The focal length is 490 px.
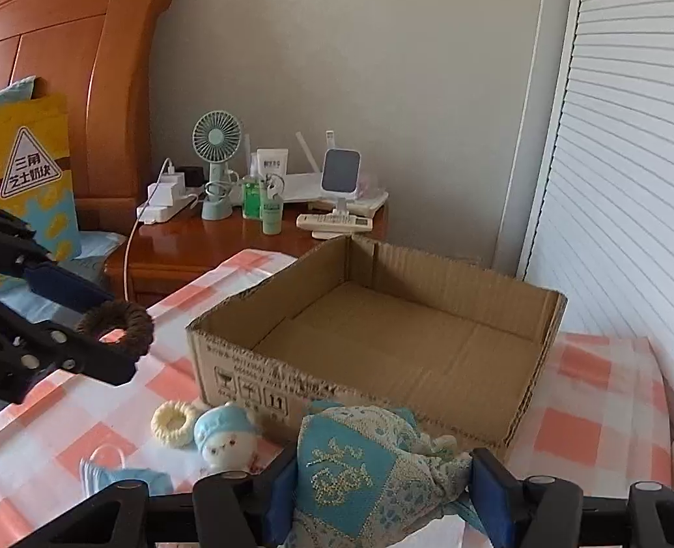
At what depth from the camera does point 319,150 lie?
1073 millimetres

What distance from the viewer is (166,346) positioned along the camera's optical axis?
47.0 cm

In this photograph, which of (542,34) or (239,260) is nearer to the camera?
(239,260)

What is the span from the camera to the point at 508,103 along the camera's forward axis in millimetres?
973

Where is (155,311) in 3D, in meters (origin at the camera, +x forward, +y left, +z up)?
(0.537, 0.211, -0.038)

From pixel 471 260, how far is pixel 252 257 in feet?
2.195

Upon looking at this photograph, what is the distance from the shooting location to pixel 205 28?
0.968m

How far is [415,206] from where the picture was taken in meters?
1.112

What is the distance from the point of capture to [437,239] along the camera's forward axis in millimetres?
1143

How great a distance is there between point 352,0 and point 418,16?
5.59 inches

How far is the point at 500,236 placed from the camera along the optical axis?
110.0 centimetres

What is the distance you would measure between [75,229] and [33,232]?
2.190 feet

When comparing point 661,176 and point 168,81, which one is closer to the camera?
point 661,176

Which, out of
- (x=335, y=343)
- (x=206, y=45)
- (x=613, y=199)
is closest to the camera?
(x=335, y=343)

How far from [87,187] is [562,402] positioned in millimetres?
955

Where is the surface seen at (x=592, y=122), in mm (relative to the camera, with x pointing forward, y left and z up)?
(731, -429, 277)

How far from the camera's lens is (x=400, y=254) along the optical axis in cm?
52.6

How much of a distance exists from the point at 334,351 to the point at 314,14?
2.642ft

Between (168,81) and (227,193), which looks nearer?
(227,193)

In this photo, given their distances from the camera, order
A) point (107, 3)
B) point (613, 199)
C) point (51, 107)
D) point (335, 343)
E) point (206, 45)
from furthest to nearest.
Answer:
point (206, 45) > point (107, 3) > point (51, 107) > point (613, 199) > point (335, 343)

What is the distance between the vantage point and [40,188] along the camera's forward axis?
72.3cm

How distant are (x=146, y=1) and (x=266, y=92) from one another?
0.348m

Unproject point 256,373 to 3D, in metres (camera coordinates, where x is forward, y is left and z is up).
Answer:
(0.337, 0.058, -0.069)
